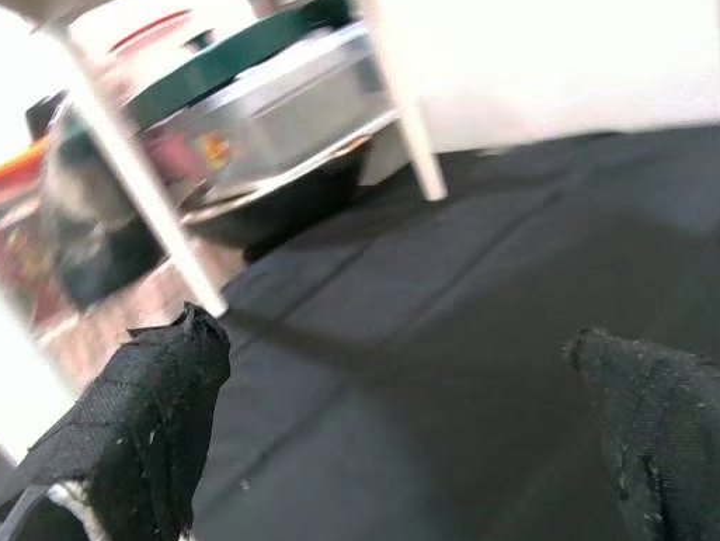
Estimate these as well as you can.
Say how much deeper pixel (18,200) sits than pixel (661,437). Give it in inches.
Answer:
35 inches
